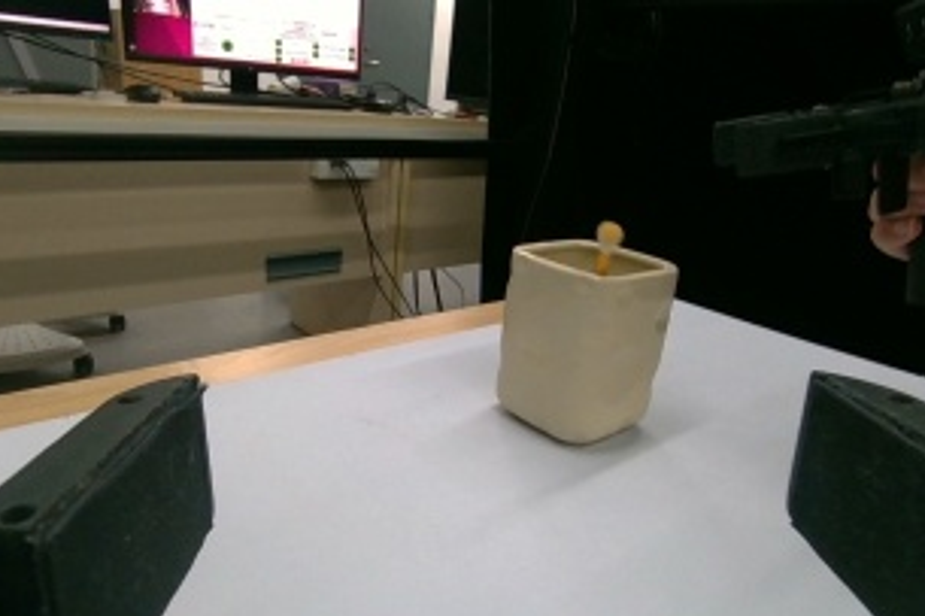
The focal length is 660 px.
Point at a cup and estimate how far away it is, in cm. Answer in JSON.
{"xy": [586, 320], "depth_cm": 36.5}
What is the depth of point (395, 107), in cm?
182.1
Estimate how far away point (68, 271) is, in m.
1.33
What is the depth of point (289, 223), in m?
1.59
